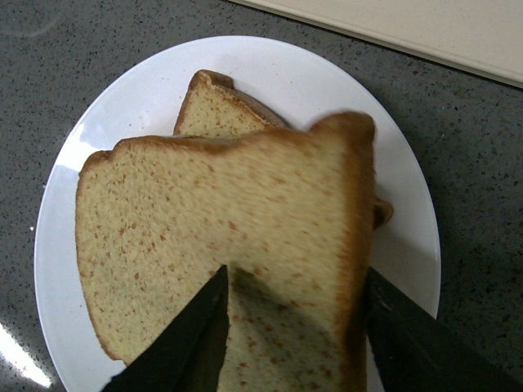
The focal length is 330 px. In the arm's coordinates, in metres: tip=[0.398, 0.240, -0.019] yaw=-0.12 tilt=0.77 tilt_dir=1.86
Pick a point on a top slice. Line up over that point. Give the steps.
Top slice: pixel (213, 221)
Going straight down, the gripper lands at: (287, 273)
Offset right in the picture ≈ -0.024 m
Offset up in the picture ≈ 0.016 m
Picture right, in the arm's axes = (cos(yaw), sin(yaw)) = (cos(-0.12), sin(-0.12)) = (0.993, -0.120)
Picture up, in the arm's axes = (-sin(yaw), cos(yaw)) = (0.120, 0.993)
Move = offset right × picture right + offset up × picture up = -0.024 × (0.993, -0.120) + 0.016 × (0.120, 0.993) = (-0.022, 0.019) m
Goal = tip + move = (0.398, 0.240) + (-0.022, 0.019) = (0.376, 0.259) m
Distance to move = √((-0.022)² + 0.019²) = 0.029 m
Lined up to begin with (within 0.02 m)? 0.029 ≥ 0.02, so no
